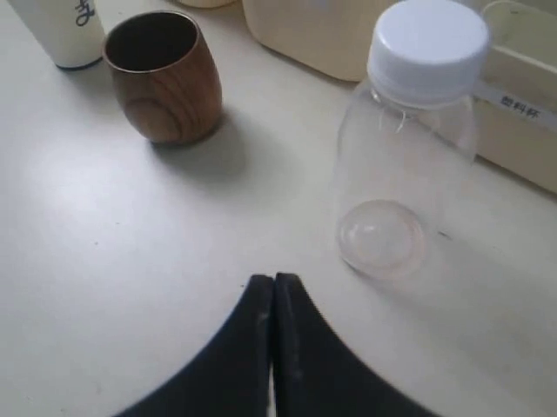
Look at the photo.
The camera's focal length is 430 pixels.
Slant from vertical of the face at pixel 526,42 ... 5°
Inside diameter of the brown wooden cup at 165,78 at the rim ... 6.3 centimetres
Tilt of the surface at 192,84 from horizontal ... 83°
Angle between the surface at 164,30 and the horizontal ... 84°
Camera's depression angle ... 57°
